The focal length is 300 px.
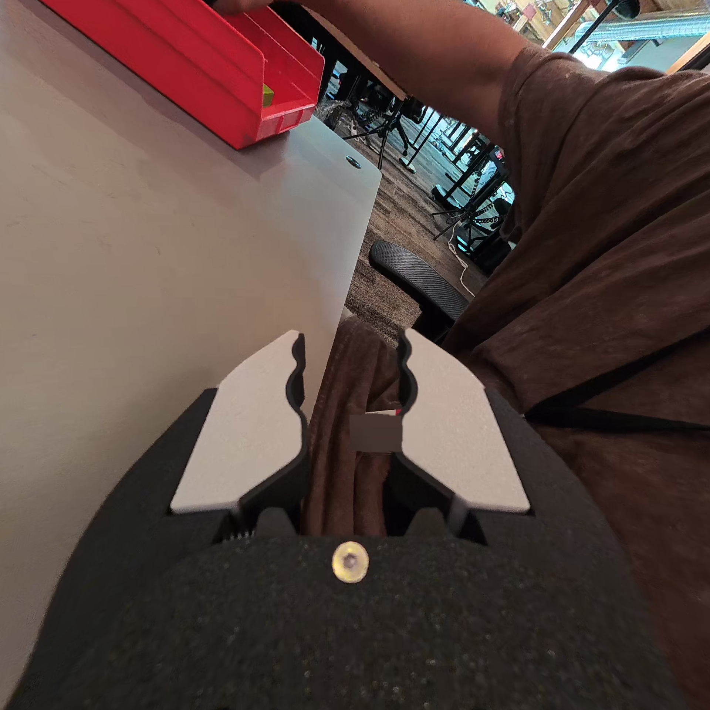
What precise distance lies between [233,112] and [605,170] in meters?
0.376

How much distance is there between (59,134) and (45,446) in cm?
25.4

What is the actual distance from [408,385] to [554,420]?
0.766 feet

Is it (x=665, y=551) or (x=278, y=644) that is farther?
(x=665, y=551)

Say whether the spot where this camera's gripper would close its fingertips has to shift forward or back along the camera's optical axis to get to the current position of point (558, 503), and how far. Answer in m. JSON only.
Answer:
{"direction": "back", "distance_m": 0.082}

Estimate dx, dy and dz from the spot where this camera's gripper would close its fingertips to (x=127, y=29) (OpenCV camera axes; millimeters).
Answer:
(-230, -321, 159)

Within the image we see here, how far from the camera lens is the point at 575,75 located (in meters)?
0.292

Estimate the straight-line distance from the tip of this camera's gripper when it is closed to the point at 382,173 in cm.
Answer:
333.1

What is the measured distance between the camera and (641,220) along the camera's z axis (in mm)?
247

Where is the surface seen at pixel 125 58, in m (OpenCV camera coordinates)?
(-0.249, -0.321, 0.323)

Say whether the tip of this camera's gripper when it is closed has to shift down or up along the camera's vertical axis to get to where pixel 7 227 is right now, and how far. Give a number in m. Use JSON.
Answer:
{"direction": "up", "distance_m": 0.067}

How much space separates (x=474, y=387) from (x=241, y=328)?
0.191m

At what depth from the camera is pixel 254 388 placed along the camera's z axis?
0.301 ft

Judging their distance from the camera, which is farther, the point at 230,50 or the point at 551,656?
the point at 230,50

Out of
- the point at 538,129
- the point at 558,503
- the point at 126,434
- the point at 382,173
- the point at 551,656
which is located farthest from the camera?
the point at 382,173

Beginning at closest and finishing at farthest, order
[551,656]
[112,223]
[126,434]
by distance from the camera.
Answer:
[551,656]
[126,434]
[112,223]

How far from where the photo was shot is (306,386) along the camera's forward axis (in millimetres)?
238

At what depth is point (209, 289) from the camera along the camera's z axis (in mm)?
236

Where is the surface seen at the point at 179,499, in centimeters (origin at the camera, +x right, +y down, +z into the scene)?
(-3.7, 3.0, 6.2)

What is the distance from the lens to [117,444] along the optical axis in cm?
15.3

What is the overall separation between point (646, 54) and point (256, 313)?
23.255 feet

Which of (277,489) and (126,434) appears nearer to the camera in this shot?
(277,489)

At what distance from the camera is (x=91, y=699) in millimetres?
36

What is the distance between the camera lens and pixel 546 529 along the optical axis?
0.057 metres

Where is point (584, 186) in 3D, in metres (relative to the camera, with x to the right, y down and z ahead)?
(0.205, -0.150, 0.266)

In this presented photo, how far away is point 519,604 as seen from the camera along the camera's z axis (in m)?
0.044

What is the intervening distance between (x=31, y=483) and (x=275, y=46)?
0.591 meters
